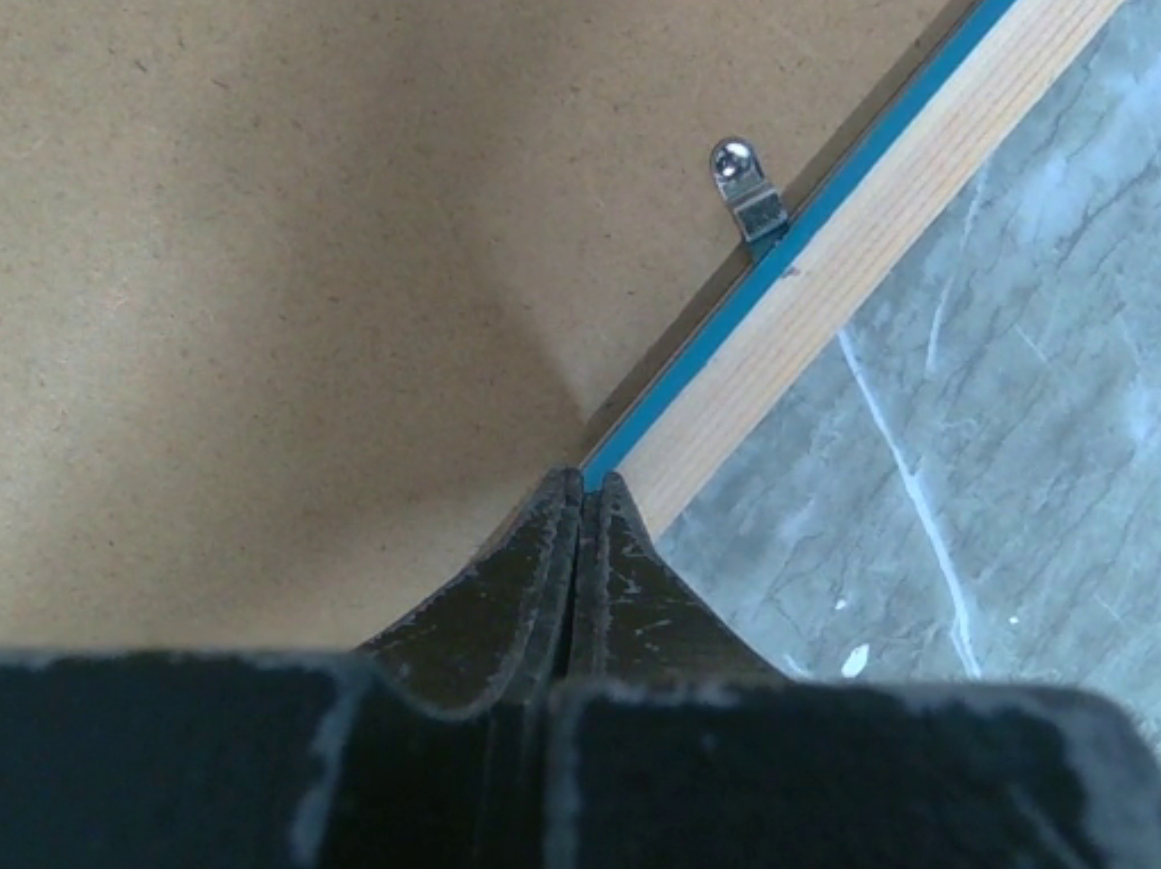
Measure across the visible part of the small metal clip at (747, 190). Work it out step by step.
Physical size ≈ 1.8 cm
Opposite edges: (723, 142), (773, 242)
Size in the image = √((773 - 723)² + (242 - 142)²) = 112 px
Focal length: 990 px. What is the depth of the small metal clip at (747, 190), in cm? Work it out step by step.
Distance from the camera = focal length × physical size / size in the image = 990 × 1.8 / 112 = 15.9 cm
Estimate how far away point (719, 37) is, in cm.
14.5
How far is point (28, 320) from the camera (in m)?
0.132
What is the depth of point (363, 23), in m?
0.132
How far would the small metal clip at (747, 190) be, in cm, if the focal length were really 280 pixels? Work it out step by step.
Distance from the camera = focal length × physical size / size in the image = 280 × 1.8 / 112 = 4.5 cm
